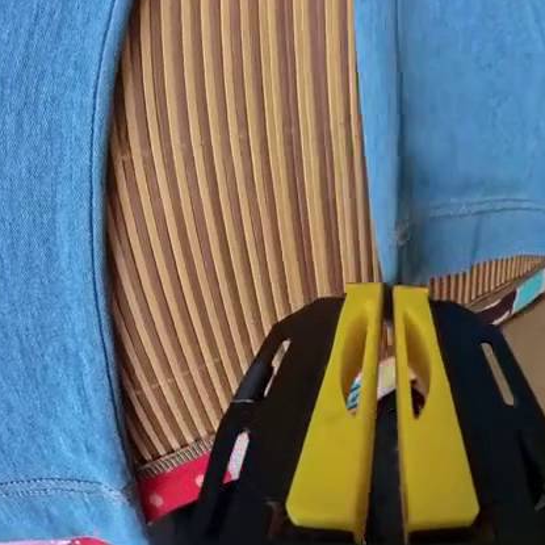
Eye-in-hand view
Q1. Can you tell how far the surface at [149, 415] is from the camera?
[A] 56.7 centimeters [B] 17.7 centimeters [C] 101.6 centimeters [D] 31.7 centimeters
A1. B

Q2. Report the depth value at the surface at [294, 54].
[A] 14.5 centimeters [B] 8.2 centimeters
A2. A

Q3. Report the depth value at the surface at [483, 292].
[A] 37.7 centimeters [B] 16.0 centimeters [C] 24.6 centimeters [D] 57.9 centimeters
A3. C

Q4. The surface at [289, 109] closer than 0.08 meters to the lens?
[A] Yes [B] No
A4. B

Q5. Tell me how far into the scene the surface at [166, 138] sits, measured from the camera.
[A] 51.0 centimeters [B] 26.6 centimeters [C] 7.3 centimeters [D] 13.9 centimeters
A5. D

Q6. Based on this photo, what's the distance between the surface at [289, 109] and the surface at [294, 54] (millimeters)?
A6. 24 millimeters

